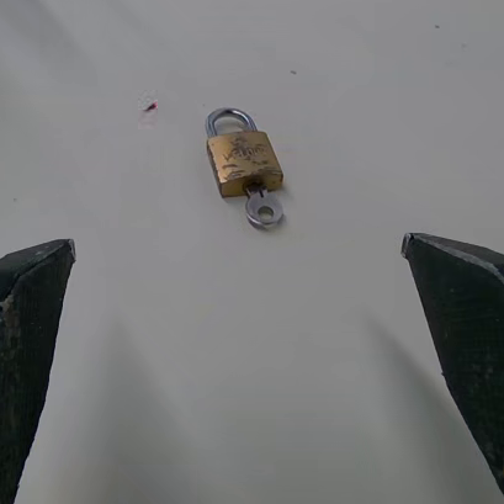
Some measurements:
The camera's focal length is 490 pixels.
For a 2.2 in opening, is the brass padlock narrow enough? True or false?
True
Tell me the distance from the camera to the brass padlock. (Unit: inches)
Roughly 7 in
